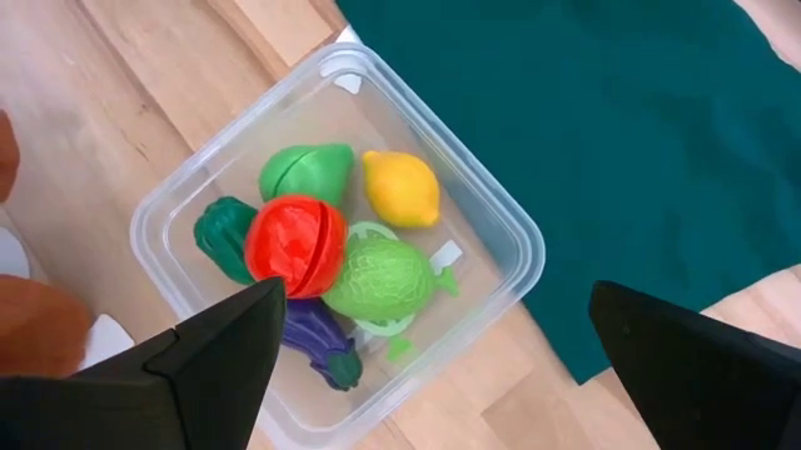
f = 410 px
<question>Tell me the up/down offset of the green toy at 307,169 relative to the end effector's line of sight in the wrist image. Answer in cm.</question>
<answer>Viewed through the wrist-mounted camera, the green toy at 307,169 is displaced vertically from the gripper's boresight by 0.5 cm up.</answer>
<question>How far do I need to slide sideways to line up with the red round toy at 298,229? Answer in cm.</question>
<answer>Measured left/right from the fingertips, the red round toy at 298,229 sits 5.8 cm to the left.</answer>
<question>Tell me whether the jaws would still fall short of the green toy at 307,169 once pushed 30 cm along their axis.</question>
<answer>no</answer>
